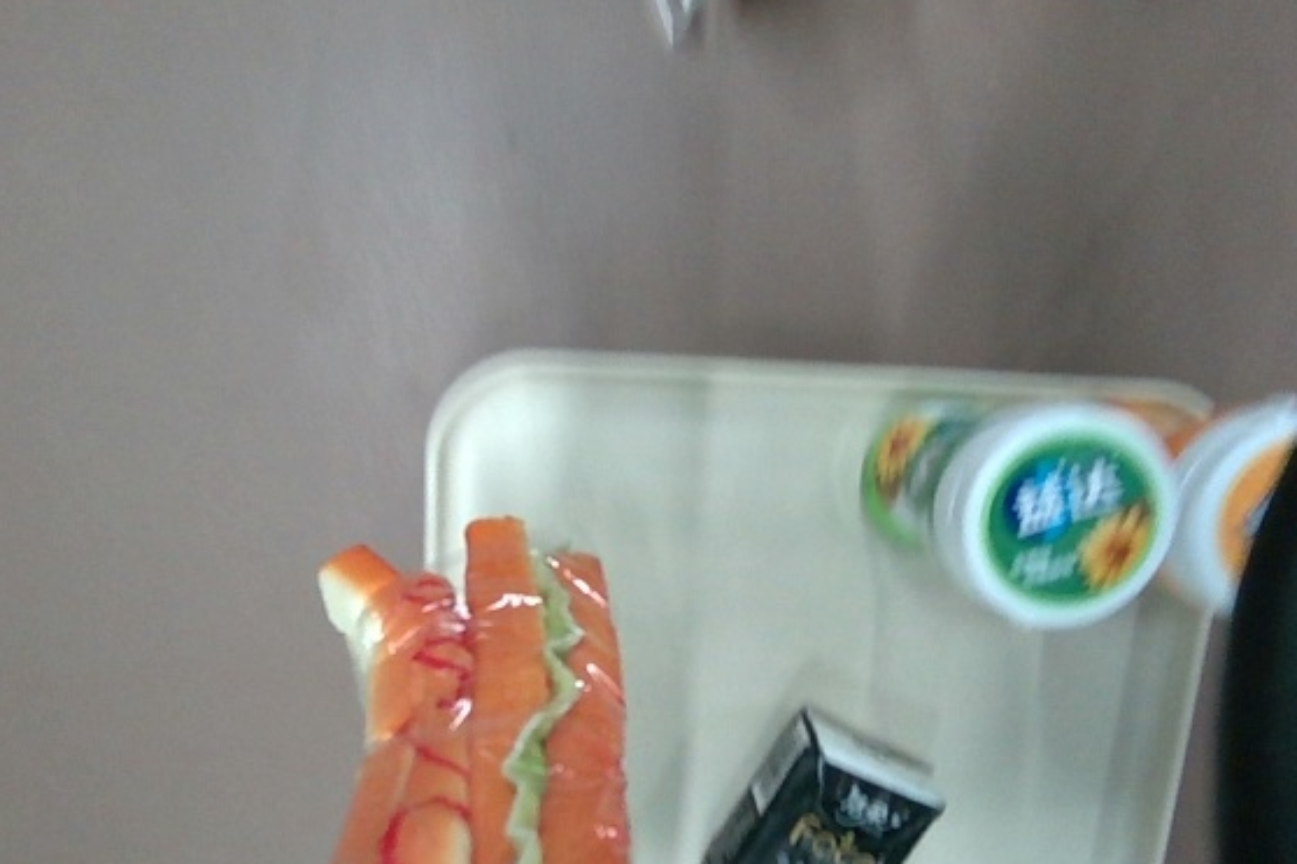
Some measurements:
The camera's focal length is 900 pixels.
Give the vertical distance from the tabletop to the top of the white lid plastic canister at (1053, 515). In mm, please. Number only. 86
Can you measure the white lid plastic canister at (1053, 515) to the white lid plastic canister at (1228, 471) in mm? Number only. 44
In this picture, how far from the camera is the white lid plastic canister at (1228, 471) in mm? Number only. 217
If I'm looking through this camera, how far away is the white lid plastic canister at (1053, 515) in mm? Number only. 218
